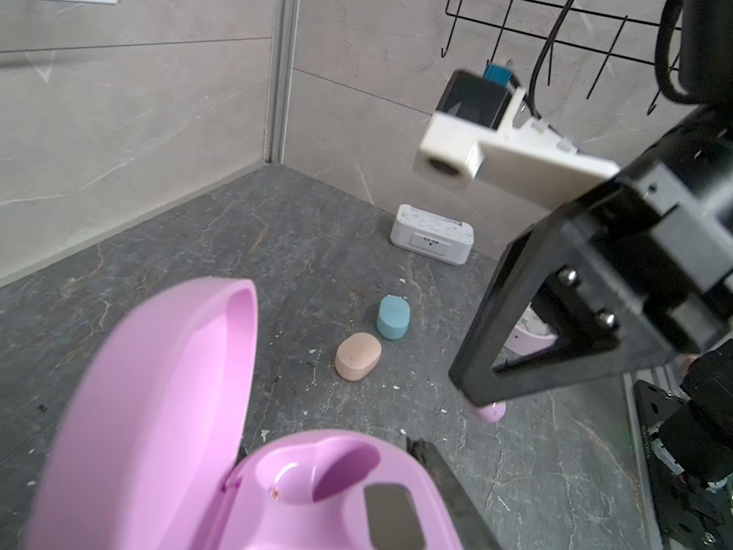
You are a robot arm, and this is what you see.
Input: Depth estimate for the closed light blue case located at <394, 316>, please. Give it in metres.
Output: 0.498 metres
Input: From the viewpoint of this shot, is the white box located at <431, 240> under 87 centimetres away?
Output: yes
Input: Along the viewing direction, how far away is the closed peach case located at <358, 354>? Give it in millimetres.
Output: 432 millimetres
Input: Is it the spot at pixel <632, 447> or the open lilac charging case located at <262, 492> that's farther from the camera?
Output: the spot at pixel <632, 447>
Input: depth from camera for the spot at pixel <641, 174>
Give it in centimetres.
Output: 14.3 centimetres
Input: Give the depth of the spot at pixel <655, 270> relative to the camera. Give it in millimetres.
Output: 151 millimetres
